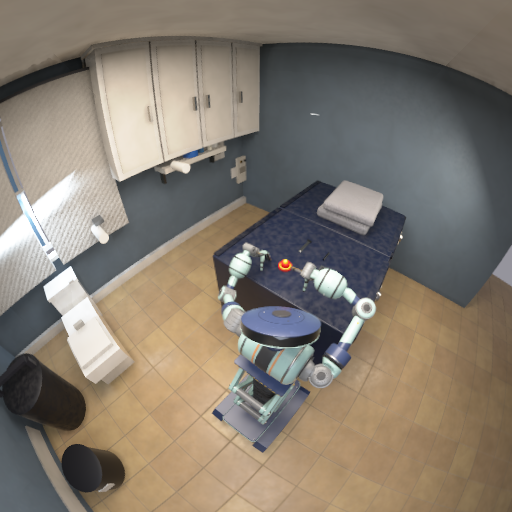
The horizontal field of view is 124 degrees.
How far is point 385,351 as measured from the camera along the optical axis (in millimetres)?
2037

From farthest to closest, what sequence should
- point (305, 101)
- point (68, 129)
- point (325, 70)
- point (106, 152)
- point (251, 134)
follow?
point (251, 134) → point (305, 101) → point (325, 70) → point (106, 152) → point (68, 129)

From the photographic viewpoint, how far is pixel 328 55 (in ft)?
6.122

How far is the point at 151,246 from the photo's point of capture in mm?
2927

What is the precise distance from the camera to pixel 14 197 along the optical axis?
3.830ft

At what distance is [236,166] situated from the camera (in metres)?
3.498

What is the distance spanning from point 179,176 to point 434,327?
3682 mm

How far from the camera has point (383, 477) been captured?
3.682ft

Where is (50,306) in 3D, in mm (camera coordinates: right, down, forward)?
(-2348, 577, 1939)

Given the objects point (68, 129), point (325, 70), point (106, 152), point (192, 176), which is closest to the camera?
point (68, 129)

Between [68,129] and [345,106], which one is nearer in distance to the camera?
[68,129]

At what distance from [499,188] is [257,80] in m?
3.108

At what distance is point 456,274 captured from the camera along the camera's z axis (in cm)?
223.5

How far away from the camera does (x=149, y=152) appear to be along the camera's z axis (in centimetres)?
191.8

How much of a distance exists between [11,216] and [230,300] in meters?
1.992

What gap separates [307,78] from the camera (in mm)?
2195

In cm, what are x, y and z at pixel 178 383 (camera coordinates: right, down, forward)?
(-70.0, 115.1, 184.4)

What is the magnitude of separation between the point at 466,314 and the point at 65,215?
4.791 metres

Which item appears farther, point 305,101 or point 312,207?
point 305,101

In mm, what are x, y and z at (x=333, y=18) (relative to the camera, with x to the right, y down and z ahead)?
(514, -1574, 936)

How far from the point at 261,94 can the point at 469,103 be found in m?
2.542

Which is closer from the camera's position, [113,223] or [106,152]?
[106,152]

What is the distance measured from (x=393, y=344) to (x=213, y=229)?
2869 mm
